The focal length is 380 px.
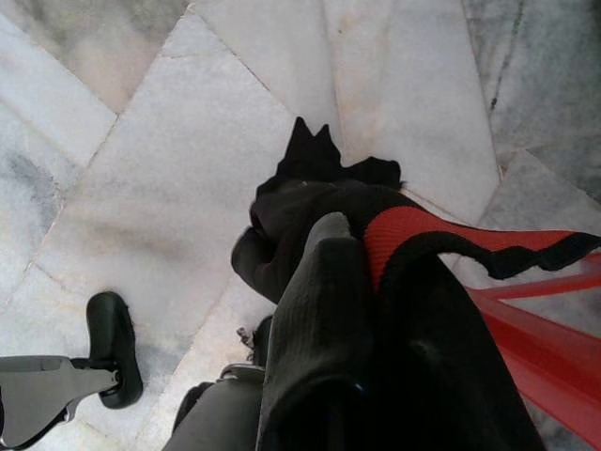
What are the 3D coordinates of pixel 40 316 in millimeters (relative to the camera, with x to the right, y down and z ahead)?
(-461, 171, 669)

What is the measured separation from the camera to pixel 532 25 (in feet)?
2.16

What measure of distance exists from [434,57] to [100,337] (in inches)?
29.34

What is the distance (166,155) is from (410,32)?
0.48m

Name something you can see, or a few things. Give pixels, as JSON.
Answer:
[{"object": "black garment", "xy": [301, 202]}]

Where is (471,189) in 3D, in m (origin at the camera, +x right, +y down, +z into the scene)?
(0.296, -0.053, 0.654)

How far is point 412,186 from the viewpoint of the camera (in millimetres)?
655

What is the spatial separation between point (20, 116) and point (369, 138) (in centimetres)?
61.9

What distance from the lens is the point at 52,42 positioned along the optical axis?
672mm

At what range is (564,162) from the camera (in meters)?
0.65

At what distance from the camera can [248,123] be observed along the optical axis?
65.8 cm

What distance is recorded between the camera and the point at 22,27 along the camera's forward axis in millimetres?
674

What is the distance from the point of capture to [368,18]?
658 millimetres

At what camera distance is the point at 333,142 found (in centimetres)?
65.6

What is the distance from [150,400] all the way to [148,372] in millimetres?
50
